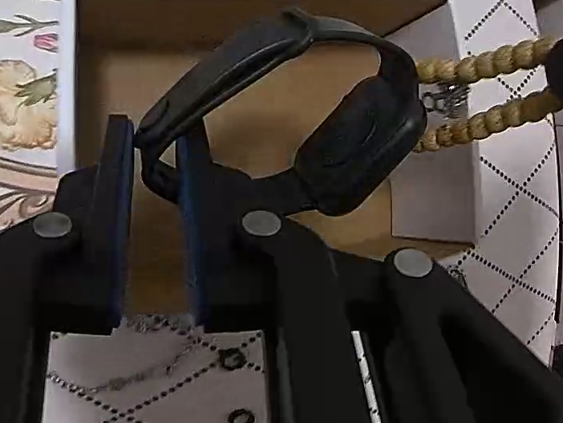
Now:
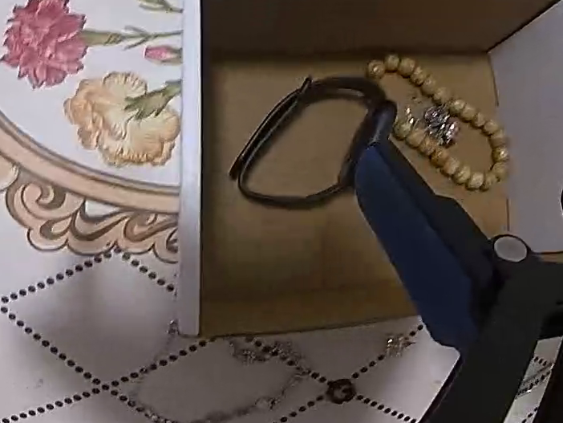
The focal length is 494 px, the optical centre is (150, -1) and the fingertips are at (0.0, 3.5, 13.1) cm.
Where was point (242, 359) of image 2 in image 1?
[135, 329]
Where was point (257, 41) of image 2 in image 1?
[134, 36]
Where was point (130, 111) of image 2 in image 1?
[20, 97]
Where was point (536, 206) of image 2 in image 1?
[418, 198]
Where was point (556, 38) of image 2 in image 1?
[438, 39]
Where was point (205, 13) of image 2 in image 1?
[81, 12]
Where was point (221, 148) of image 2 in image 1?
[105, 133]
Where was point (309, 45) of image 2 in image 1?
[185, 40]
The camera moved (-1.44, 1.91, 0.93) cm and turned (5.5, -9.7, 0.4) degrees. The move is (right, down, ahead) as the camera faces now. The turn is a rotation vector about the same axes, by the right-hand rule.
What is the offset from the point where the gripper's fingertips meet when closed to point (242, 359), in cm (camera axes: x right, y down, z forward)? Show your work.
In image 1: (135, 329)
Lens distortion: too large to triangulate
Depth by eye ~ 17.4 cm
Right of the camera ~ 4.1 cm
Down from the camera ~ 16.0 cm
From the fingertips = (right, down, depth) - fingertips = (4.1, 16.0, 17.4) - (0.0, 3.5, 13.1) = (4.1, 12.5, 4.3) cm
Between the fingers? no
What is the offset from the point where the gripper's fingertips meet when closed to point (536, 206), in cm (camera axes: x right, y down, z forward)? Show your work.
In image 1: (418, 198)
Lens distortion: too large to triangulate
Depth by eye ~ 17.0 cm
Right of the camera ~ 18.9 cm
Down from the camera ~ 10.1 cm
From the fingertips = (right, down, depth) - fingertips = (18.9, 10.1, 17.0) - (0.0, 3.5, 13.1) = (18.9, 6.6, 3.9) cm
Between the fingers? no
